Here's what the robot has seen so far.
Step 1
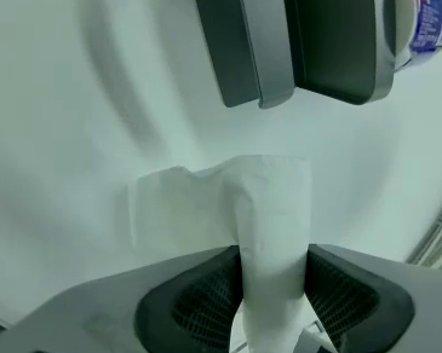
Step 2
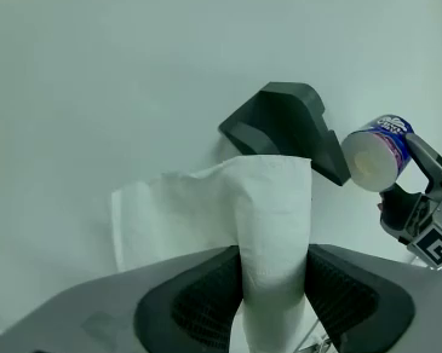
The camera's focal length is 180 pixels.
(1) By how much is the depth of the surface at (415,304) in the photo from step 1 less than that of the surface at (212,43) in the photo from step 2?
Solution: 0.154 m
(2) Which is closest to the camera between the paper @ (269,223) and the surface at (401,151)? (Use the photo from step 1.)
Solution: The paper @ (269,223)
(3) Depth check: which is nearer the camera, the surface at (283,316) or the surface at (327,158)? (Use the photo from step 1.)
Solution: The surface at (283,316)
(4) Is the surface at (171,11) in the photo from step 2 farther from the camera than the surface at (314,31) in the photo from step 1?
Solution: Yes
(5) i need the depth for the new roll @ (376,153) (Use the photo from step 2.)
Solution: 0.183 m
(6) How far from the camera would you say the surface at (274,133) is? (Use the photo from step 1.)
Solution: 0.181 m
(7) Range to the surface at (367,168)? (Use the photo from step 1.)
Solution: 0.248 m
